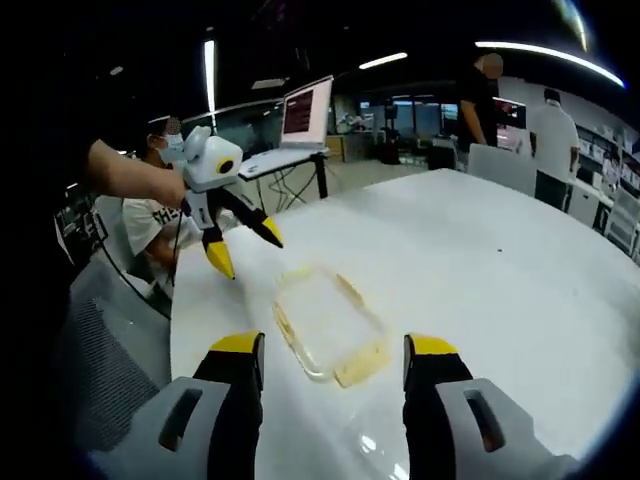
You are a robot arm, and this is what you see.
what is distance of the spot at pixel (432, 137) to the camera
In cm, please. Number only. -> 385.3
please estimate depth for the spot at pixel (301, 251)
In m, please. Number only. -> 0.412
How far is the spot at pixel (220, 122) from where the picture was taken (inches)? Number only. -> 171.8
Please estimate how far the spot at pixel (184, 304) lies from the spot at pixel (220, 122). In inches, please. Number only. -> 228.6
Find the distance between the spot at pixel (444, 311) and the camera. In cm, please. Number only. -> 24.5
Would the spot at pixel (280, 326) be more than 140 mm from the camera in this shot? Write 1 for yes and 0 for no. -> 1
